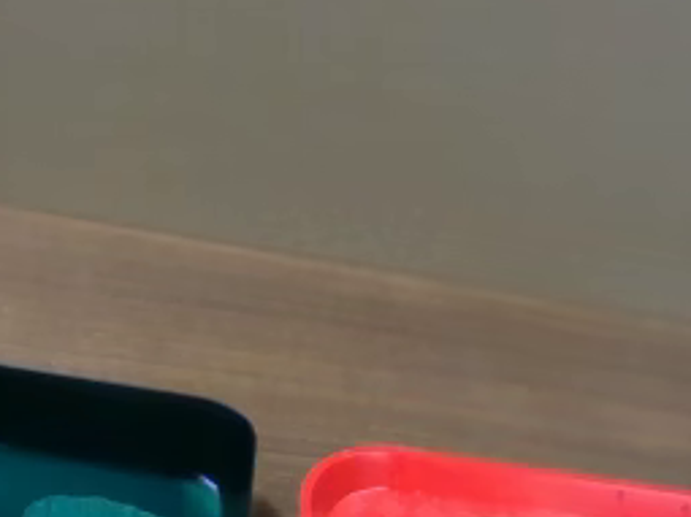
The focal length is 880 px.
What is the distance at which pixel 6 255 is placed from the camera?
20.82 inches

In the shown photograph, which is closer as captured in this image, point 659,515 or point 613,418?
point 659,515

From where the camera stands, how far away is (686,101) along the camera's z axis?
0.59 m

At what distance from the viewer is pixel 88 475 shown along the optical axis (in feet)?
1.17

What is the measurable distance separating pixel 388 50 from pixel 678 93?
188mm

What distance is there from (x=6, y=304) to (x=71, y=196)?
13.2 centimetres

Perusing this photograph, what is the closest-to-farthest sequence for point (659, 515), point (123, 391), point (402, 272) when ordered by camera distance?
1. point (123, 391)
2. point (659, 515)
3. point (402, 272)

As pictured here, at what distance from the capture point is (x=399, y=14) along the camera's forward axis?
560 mm

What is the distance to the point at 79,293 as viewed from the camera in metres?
0.51

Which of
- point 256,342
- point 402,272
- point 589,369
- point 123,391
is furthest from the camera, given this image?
point 402,272

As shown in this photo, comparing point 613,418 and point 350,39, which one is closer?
point 613,418

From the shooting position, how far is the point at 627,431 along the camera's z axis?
49.6 centimetres

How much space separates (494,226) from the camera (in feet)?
2.04

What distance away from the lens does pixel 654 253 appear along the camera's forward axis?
2.093ft

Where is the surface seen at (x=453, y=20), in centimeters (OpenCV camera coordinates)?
(6.4, -14.4, 56.3)

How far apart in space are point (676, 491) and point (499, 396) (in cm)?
11.0

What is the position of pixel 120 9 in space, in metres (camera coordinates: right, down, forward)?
(-0.139, -0.151, 0.546)

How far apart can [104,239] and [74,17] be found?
0.14 metres

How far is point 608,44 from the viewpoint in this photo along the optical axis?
576mm

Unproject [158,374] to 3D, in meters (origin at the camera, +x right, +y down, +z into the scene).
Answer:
(-0.097, 0.060, 0.445)

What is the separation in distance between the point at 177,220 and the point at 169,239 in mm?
14

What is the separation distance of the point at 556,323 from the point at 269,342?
8.52 inches

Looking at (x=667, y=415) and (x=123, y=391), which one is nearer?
(x=123, y=391)
